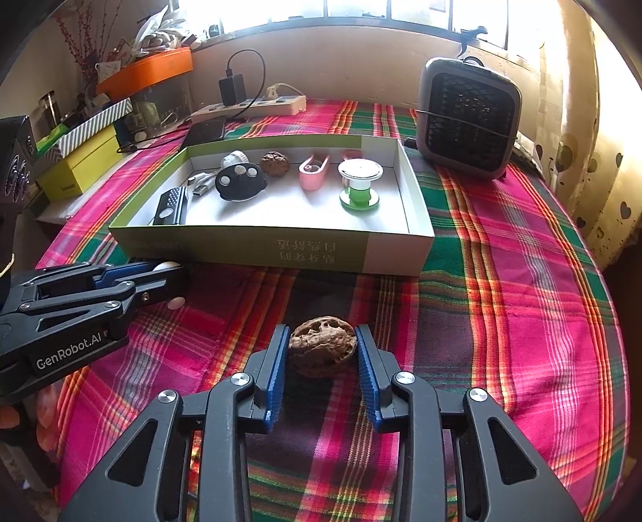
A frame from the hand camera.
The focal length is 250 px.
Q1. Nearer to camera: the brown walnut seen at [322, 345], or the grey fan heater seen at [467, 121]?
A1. the brown walnut

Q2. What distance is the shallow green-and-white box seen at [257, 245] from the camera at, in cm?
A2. That's 14.4 cm.

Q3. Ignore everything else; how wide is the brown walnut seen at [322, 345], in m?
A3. 0.030 m, roughly.

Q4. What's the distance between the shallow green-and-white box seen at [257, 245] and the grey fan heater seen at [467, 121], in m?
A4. I get 0.243 m.

